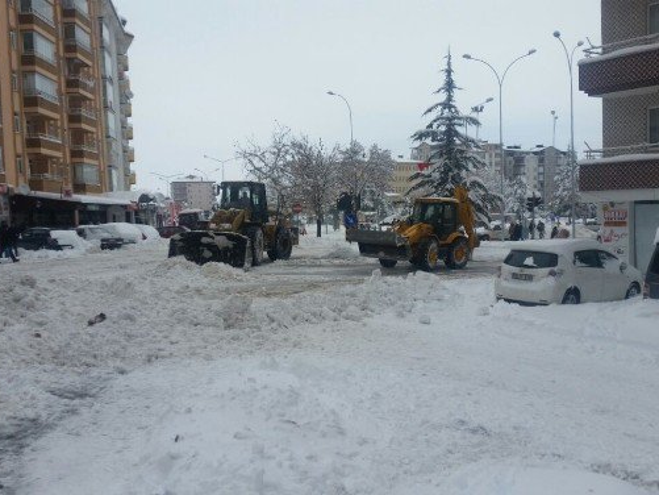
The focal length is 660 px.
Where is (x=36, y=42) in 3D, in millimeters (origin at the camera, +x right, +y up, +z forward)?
(-20769, 14478, 46609)

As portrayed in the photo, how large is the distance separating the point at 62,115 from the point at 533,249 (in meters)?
49.1

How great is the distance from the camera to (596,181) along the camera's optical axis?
19667 millimetres

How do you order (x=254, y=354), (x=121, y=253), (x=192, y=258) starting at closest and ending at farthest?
1. (x=254, y=354)
2. (x=192, y=258)
3. (x=121, y=253)

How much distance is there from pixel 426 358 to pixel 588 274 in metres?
5.14

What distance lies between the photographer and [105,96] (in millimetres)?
66462

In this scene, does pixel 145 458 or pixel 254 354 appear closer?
pixel 145 458

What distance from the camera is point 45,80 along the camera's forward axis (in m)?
48.3

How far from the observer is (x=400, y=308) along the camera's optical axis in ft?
43.2

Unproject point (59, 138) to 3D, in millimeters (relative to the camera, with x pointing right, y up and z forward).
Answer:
(-21066, 8474, 51449)

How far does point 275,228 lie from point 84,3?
4323cm

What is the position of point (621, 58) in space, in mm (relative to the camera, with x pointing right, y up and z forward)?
(8349, 5398, 19048)

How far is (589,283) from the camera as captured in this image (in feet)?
42.4

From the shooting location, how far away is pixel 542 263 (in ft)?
41.3

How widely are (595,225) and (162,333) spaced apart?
58803 millimetres

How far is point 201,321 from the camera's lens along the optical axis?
12.0 metres

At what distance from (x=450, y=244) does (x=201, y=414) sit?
1822cm

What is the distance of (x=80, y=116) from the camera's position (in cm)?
5576

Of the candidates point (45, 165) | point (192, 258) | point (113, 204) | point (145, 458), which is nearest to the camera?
point (145, 458)

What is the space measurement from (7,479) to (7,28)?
4582 centimetres

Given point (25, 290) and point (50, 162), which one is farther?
point (50, 162)

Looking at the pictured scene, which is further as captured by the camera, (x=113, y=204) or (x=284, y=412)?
(x=113, y=204)

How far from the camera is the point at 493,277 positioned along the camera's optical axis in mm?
20396
